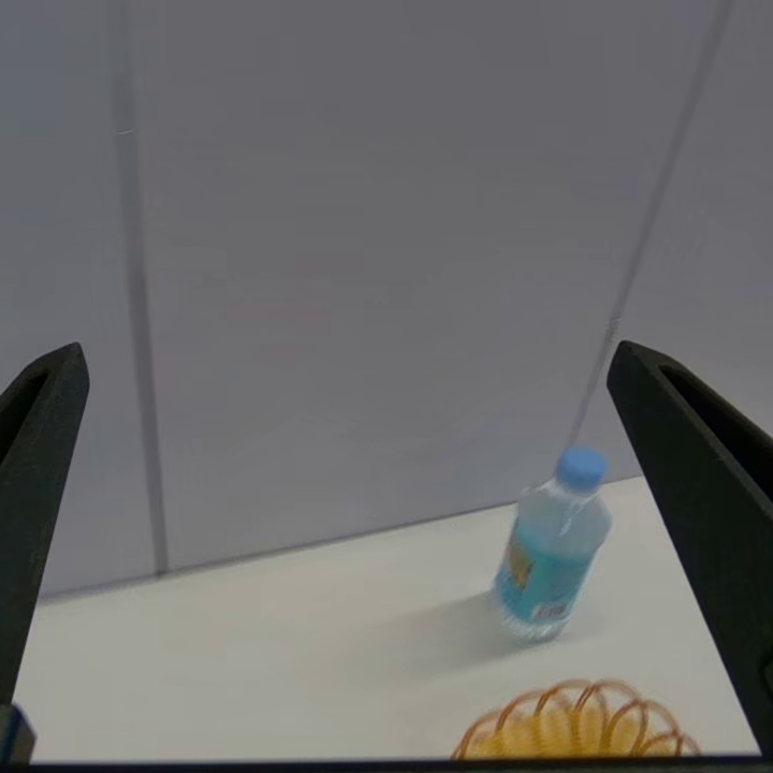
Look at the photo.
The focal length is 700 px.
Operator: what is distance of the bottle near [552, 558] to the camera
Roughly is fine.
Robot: That's 51 cm.
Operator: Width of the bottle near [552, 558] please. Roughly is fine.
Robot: 6 cm, roughly.
